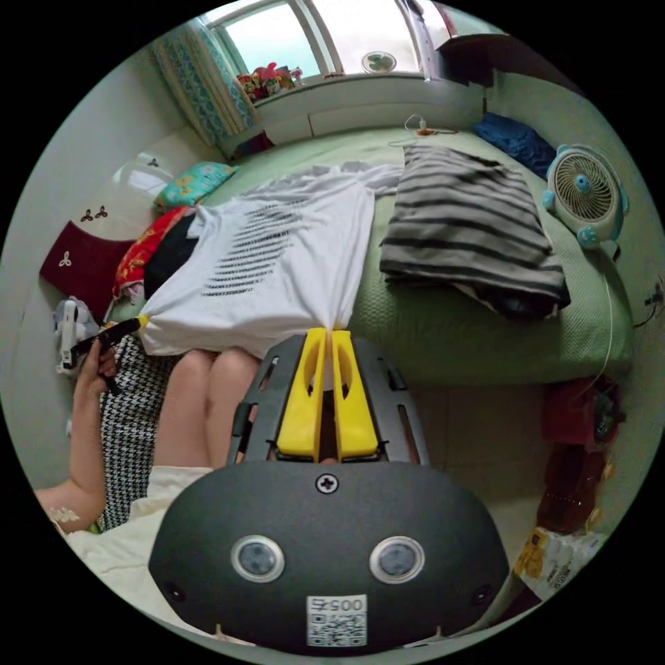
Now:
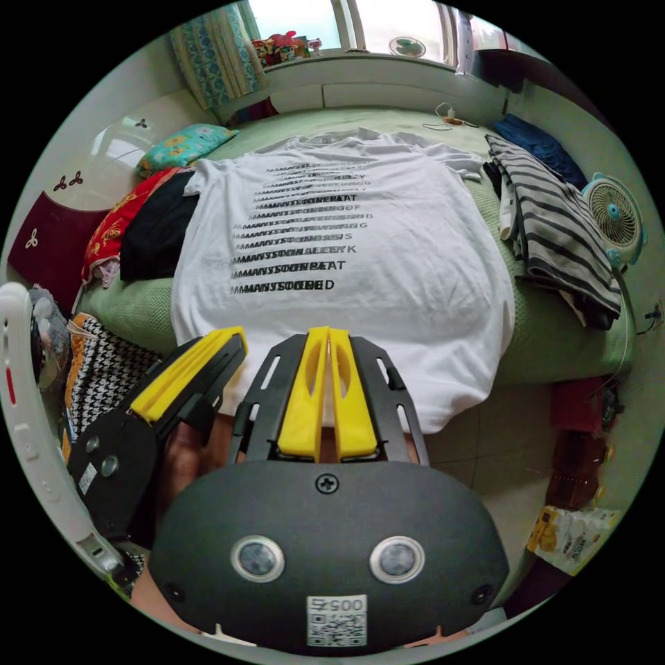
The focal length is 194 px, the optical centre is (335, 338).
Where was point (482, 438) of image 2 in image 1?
[452, 446]
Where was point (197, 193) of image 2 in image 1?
[196, 236]
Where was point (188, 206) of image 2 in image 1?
[190, 247]
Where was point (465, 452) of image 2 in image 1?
[432, 458]
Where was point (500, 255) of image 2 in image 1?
[377, 264]
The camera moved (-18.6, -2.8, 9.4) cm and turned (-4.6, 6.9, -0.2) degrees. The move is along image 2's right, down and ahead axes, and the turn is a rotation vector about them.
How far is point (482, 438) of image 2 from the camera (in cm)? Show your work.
In image 1: (452, 446)
Lens distortion: too large to triangulate
Estimated depth ≈ 50.8 cm
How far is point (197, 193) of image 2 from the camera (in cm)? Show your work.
In image 1: (196, 236)
Lens distortion: too large to triangulate
Estimated depth ≈ 29.8 cm
